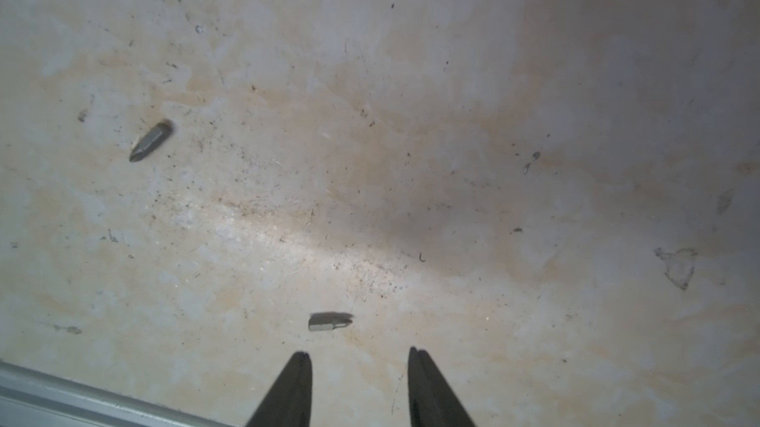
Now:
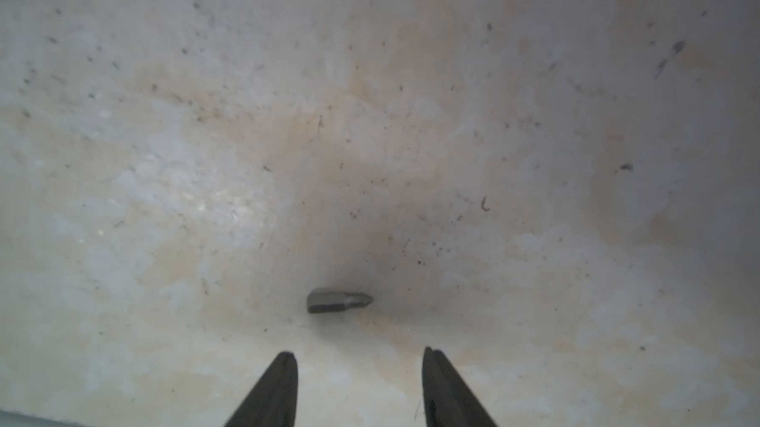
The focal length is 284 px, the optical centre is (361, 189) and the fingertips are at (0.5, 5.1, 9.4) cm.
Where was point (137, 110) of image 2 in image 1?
[211, 211]
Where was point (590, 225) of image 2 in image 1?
[500, 269]
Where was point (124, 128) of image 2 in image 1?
[203, 221]
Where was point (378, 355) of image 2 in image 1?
[360, 362]
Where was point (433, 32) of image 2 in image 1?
[375, 160]
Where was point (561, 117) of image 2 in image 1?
[464, 201]
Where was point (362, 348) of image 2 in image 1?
[348, 356]
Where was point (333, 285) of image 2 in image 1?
[326, 311]
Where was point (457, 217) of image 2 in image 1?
[403, 266]
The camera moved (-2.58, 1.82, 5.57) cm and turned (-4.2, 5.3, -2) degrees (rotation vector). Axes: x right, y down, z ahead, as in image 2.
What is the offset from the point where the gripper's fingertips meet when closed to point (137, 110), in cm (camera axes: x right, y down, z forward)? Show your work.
Same point in image 1: (211, 211)
Lens distortion: small, but non-square pixels can throw off triangulation
Depth by eye ≈ 8.1 cm
Right of the camera = (x − centre x) × depth ÷ focal length = (137 − 361) × 8.1 ÷ 284 = -6.4 cm
Down from the camera = (y − centre y) × depth ÷ focal length = (110 − 189) × 8.1 ÷ 284 = -2.3 cm
Offset = (right, down, depth) − fingertips = (-6.4, -2.3, 8.1) − (0.5, 5.1, 9.4) = (-6.9, -7.4, -1.3) cm
Between the fingers? no
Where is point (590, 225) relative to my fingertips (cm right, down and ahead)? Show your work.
Same point in image 1: (500, 269)
Lens distortion: small
Corrected for the turn = (500, 269) rotated by (4.2, -5.3, 2) degrees = (464, 248)
Disparity in x = 464 − 590 = -126 px
Pixels from centre = 464 − 361 = 103 px
Depth = (focal length × move right − pixels from centre × move ahead) ÷ disparity = (284 × (-2.58) − 103 × 5.57) ÷ (-126) = (-732.72 − 573.71) ÷ (-126) = -1306.43 ÷ (-126) = 10.4 cm
Right of the camera = (x − centre x) × depth ÷ focal length = (590 − 361) × 10.4 ÷ 284 = 8.4 cm
Down from the camera = (y − centre y) × depth ÷ focal length = (225 − 189) × 10.4 ÷ 284 = 1.3 cm
Offset = (right, down, depth) − fingertips = (8.4, 1.3, 10.4) − (0.5, 5.1, 9.4) = (7.9, -3.8, 1.0) cm
Between the fingers? no
